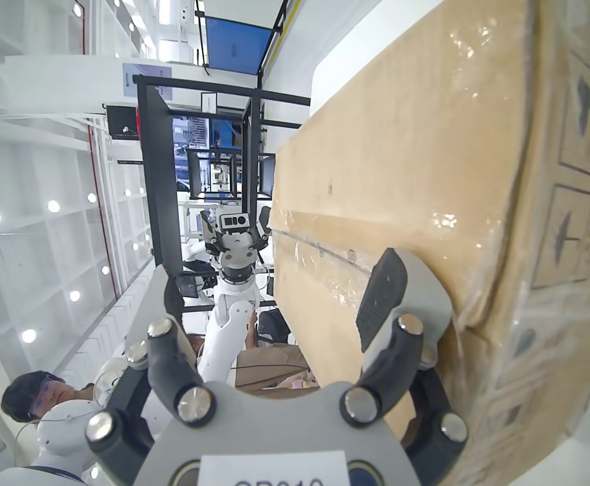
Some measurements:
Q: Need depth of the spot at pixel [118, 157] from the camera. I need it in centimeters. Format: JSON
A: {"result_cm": 411.2}
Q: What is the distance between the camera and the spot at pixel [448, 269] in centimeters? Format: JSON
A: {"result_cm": 7.7}
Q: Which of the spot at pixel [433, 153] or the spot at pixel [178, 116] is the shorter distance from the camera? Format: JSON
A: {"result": "spot at pixel [433, 153]"}
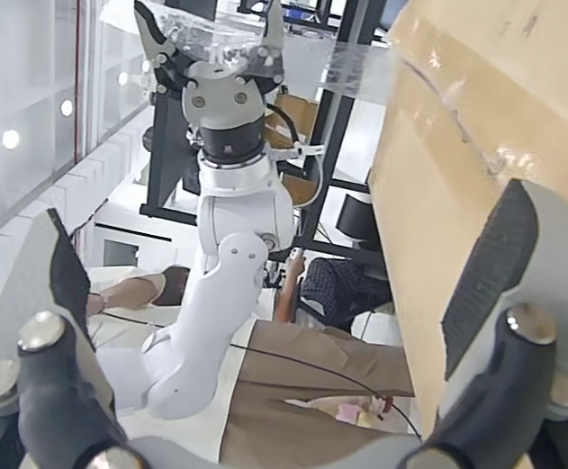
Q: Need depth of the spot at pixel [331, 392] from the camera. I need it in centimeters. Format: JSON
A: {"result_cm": 96.9}
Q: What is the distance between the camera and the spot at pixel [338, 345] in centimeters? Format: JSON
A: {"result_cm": 98.8}
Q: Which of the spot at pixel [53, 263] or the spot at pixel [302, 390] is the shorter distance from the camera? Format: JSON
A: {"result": "spot at pixel [53, 263]"}
